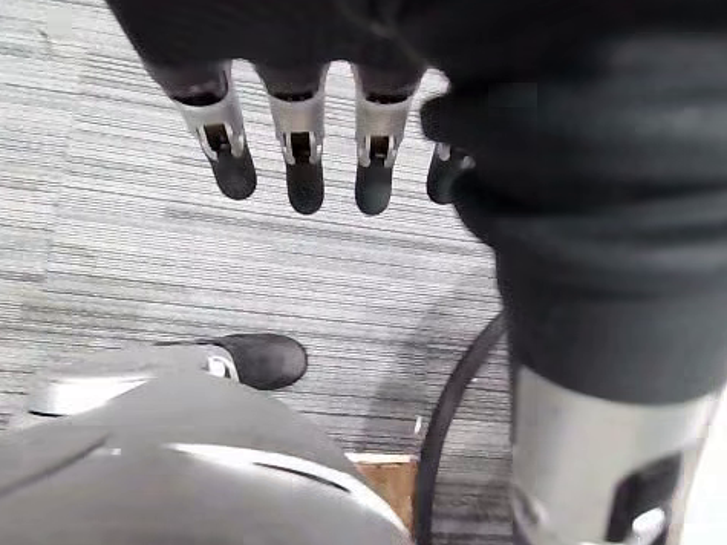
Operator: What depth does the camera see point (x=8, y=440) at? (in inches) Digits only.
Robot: 4.8
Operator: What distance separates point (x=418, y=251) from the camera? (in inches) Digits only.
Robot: 23.5
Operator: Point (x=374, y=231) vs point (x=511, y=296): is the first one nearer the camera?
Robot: No
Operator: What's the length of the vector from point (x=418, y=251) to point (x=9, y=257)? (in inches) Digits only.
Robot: 19.0
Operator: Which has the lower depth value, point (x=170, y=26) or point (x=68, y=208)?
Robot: point (x=170, y=26)
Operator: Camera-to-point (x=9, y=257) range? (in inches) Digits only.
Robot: 20.9
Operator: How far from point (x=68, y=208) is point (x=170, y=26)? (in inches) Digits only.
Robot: 22.1
